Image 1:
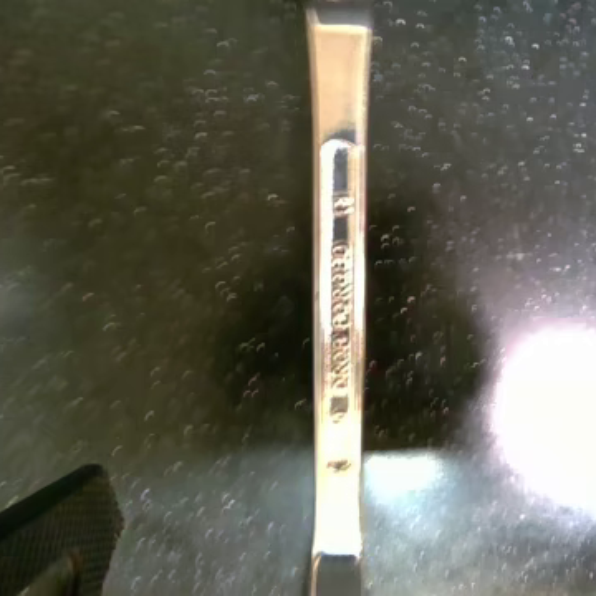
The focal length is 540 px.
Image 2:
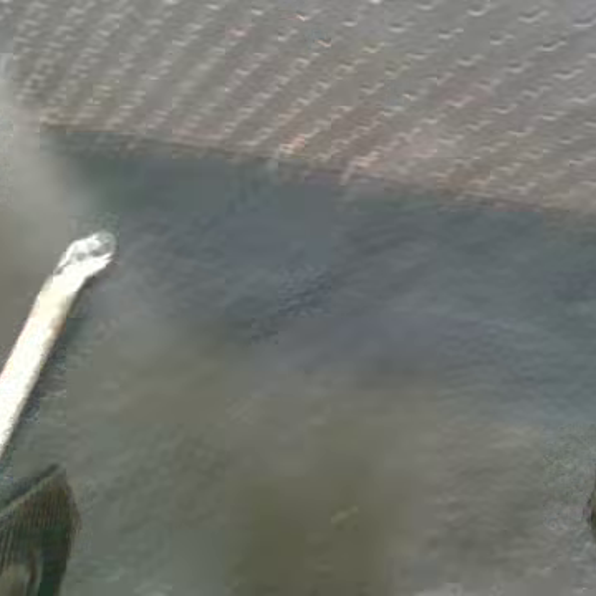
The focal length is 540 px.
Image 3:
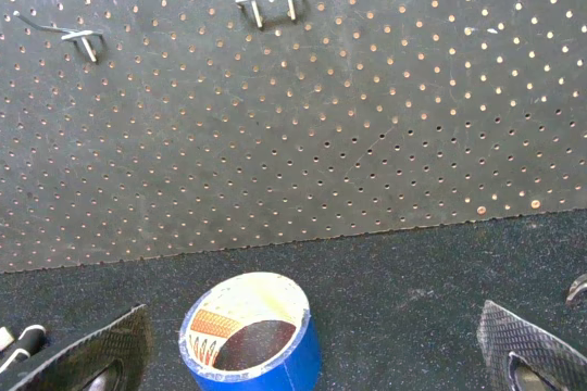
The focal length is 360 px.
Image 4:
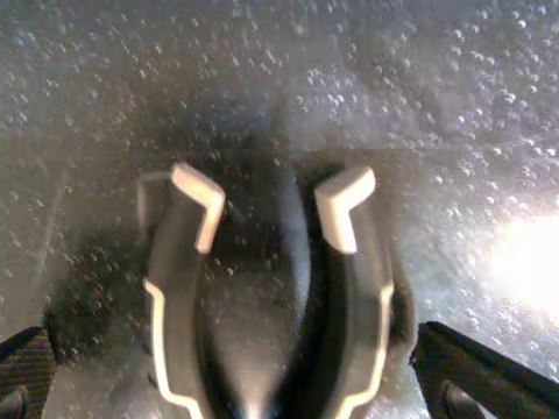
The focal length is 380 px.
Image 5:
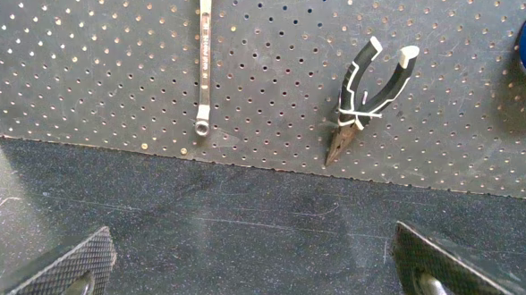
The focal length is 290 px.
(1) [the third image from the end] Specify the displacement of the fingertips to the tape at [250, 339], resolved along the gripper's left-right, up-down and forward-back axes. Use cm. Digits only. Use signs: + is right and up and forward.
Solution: [-5.4, -15.6, +11.9]
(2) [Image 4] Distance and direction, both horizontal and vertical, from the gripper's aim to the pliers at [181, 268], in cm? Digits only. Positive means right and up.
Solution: [-0.9, +2.8]
